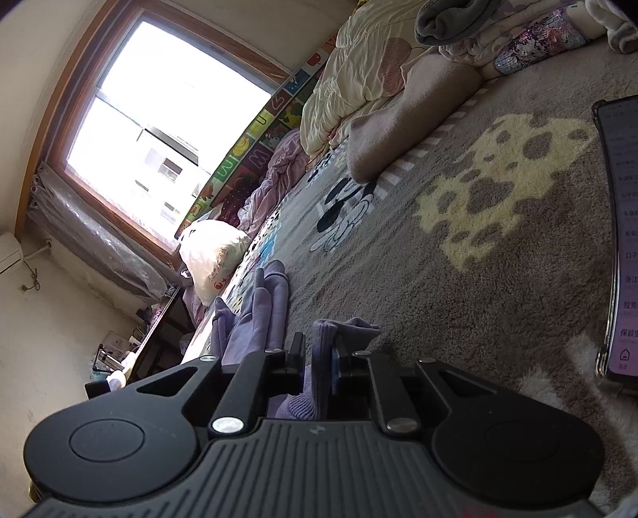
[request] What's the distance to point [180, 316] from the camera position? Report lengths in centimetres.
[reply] Close to 215 centimetres.
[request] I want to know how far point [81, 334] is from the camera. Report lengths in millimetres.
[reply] I'd estimate 1721 millimetres.
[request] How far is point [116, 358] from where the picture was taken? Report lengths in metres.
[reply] Roughly 1.65 metres.
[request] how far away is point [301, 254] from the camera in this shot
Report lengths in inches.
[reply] Somewhere near 19 inches.
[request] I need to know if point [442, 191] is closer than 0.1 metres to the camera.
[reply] no
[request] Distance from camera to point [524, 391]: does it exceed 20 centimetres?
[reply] no
